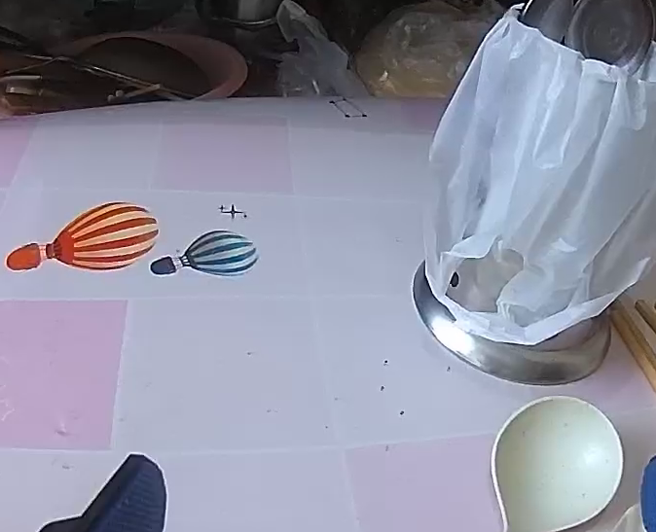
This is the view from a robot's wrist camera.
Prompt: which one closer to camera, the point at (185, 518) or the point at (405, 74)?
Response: That's the point at (185, 518).

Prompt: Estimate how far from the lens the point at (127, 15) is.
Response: Somewhere near 71.3 cm.

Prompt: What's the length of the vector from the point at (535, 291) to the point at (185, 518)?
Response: Straight line: 17.4 cm.

